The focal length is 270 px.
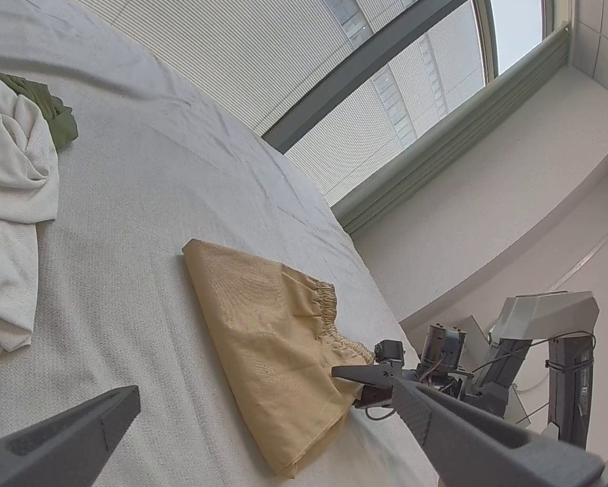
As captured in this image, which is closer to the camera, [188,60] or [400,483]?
[400,483]

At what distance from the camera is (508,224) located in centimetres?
177.8

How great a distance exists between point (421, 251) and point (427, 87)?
44.83 inches

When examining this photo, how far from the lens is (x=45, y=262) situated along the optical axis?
0.146m

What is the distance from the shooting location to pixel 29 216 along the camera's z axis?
0.436ft

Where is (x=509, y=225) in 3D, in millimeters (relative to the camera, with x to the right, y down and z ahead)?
(1511, -136, 1777)

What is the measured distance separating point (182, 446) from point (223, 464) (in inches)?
1.61

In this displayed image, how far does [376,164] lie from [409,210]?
1.601 feet

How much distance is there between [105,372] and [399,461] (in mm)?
502

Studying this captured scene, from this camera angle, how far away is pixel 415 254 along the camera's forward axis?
202.8 cm

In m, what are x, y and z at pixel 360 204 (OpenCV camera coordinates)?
(0.421, -0.282, 1.999)

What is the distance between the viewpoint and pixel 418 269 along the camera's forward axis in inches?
78.66

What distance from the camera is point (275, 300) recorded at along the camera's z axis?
332 millimetres

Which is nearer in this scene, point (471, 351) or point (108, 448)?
point (108, 448)

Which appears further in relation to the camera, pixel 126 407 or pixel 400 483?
pixel 400 483

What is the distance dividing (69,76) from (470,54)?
219.3 cm

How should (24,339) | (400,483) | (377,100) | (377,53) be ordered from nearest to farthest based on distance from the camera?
1. (24,339)
2. (400,483)
3. (377,53)
4. (377,100)

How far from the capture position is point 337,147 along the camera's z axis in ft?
5.328

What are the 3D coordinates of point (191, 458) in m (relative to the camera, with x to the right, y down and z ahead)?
(-0.079, 0.163, 0.157)

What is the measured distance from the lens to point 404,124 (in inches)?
67.14

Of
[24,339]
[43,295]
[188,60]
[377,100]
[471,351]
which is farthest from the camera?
[471,351]

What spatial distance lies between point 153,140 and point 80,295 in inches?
12.45

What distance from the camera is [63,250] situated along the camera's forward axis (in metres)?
0.164
